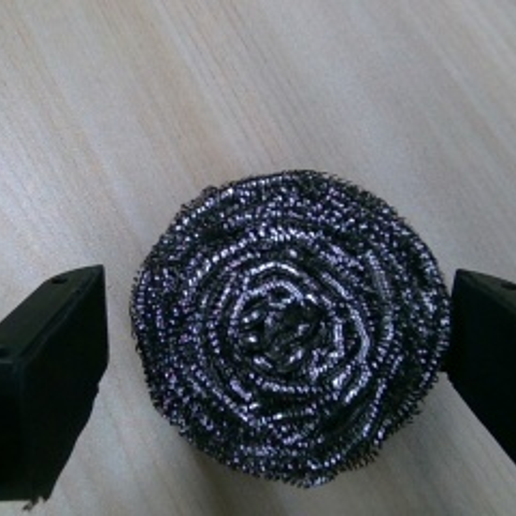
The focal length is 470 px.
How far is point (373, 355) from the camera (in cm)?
8.4
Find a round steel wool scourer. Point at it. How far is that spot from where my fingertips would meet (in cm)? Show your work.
Where the fingertips would meet: at (266, 285), depth ≈ 11.2 cm
Round steel wool scourer: at (291, 317), depth ≈ 8.4 cm
Forward = object depth - fingertip depth = 8.4 - 11.2 = -2.8 cm
Right of the fingertips ≈ 0.2 cm
Down from the fingertips ≈ 0.4 cm
Total distance = sqrt(forward^2 + right^2 + down^2) = sqrt((-2.8)^2 + 0.2^2 + 0.4^2) = 2.8 cm
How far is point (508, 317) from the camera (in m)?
0.076
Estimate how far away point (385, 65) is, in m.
0.123
